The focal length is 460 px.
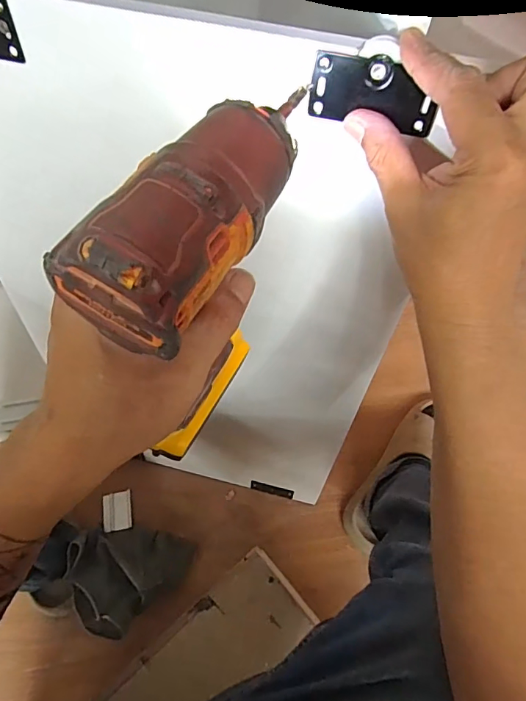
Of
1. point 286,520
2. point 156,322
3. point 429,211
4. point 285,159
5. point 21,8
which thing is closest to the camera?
point 156,322

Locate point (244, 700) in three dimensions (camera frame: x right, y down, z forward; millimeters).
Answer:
(-15, 280, 367)

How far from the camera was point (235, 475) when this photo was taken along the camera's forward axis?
0.781 meters

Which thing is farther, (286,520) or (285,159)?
(286,520)

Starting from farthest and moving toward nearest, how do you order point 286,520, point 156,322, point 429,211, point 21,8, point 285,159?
point 286,520
point 21,8
point 429,211
point 285,159
point 156,322

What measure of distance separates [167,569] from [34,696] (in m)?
0.256

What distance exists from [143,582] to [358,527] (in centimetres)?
34.5

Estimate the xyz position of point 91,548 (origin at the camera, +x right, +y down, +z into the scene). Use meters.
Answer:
(-0.269, 0.310, 0.718)

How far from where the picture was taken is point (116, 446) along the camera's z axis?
0.733ft

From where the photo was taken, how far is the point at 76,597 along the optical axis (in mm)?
681

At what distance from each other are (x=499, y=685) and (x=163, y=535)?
0.615 meters

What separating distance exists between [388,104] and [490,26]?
4.897ft

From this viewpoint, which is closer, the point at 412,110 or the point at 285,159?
the point at 285,159

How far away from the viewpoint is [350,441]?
32.14 inches

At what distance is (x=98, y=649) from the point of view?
2.405 ft

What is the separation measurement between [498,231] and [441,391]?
93mm

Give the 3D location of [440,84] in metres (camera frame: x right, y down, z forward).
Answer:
(0.087, -0.131, 0.226)

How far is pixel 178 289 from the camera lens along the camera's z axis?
0.515 ft

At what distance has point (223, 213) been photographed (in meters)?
0.173

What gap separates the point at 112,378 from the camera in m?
0.208

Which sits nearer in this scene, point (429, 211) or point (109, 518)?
point (429, 211)

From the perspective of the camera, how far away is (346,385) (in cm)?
49.9

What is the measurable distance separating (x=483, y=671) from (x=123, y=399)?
0.232 m
